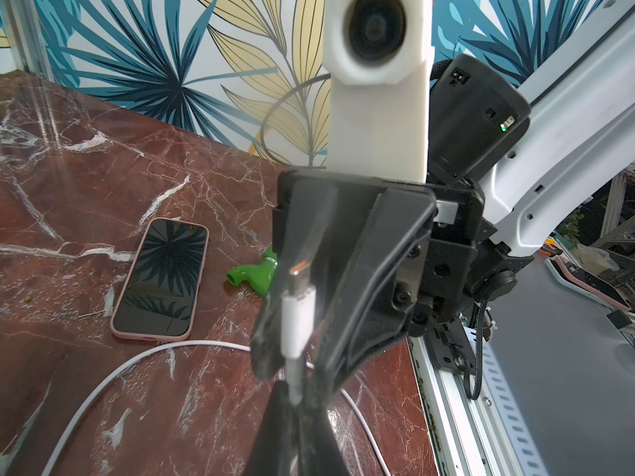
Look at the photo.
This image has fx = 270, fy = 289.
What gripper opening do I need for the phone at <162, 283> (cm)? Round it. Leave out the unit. 7
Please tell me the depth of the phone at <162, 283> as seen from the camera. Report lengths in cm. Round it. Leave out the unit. 30
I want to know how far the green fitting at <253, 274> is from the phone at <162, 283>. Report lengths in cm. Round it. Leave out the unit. 10
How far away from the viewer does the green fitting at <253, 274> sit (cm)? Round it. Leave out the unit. 34
